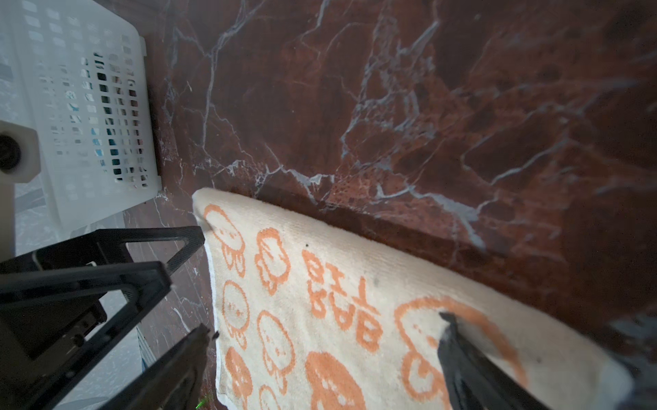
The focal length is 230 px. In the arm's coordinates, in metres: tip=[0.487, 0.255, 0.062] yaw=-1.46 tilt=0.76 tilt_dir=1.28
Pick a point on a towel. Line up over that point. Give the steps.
Towel: at (327, 305)
Spot straight below the gripper: (364, 296)
Error right in the image ~ -0.027 m
Error up in the image ~ -0.017 m
Image right, in the arm's axes = (cos(yaw), sin(yaw)) = (cos(-1.46), sin(-1.46)) = (0.111, -0.994)
Image up, in the arm's axes = (-sin(yaw), cos(yaw)) = (0.994, 0.111)
Move = error right * image right + error up * image up = -0.027 * (0.111, -0.994) + (-0.017) * (0.994, 0.111) = (-0.020, 0.025) m
Target = tip + move = (0.487, 0.255) + (-0.020, 0.025) = (0.467, 0.280) m
Length of the move = sqrt((-0.020)**2 + 0.025**2) = 0.032 m
Lined up already (within 0.02 m)? 0.032 >= 0.02, so no
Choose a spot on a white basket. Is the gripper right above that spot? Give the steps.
White basket: at (78, 53)
Spot straight below the gripper: (364, 296)
Error right in the image ~ -0.283 m
Error up in the image ~ 0.161 m
Image right, in the arm's axes = (cos(yaw), sin(yaw)) = (cos(-1.46), sin(-1.46)) = (0.111, -0.994)
Image up, in the arm's axes = (-sin(yaw), cos(yaw)) = (0.994, 0.111)
Move = error right * image right + error up * image up = -0.283 * (0.111, -0.994) + 0.161 * (0.994, 0.111) = (0.129, 0.299) m
Target = tip + move = (0.487, 0.255) + (0.129, 0.299) = (0.616, 0.554) m
Length of the move = sqrt(0.129**2 + 0.299**2) = 0.326 m
Lined up (within 0.02 m)? 0.326 >= 0.02, so no
